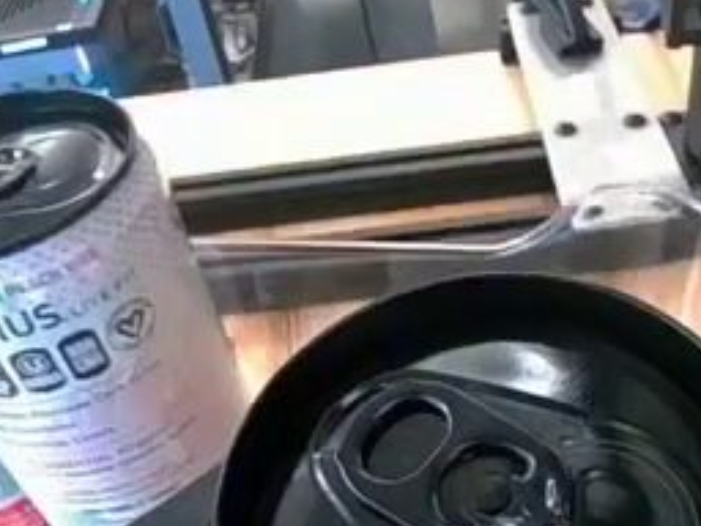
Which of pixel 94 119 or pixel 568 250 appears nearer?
pixel 94 119

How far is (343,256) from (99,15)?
3.767 feet

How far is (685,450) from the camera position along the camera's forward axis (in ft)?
0.275

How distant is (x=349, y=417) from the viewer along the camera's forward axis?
0.090 m

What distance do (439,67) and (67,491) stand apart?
0.346 m

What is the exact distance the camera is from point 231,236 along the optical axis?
1.300ft

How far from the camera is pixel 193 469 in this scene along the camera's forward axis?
0.586ft

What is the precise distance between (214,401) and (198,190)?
232 millimetres

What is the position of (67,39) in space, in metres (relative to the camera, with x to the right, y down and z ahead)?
(-0.407, -0.320, 1.364)

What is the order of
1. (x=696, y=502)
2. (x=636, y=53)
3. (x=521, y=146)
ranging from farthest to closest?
(x=636, y=53) → (x=521, y=146) → (x=696, y=502)

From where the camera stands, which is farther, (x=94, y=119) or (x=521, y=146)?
(x=521, y=146)

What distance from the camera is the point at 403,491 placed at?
8.1 centimetres

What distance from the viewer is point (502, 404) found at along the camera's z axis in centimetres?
9.0

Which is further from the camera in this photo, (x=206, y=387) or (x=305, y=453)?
(x=206, y=387)

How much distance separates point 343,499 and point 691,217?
27.5 cm

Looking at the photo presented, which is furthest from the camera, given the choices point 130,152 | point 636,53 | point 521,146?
point 636,53

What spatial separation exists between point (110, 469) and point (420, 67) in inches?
13.68

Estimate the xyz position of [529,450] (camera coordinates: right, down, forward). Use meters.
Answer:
(0.017, 0.018, 0.083)

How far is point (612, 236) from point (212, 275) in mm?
161

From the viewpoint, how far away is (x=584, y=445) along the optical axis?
85mm

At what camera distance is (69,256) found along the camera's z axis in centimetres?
14.8

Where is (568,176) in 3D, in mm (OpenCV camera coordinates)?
(89, -35, 362)

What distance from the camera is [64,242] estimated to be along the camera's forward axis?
5.81 inches
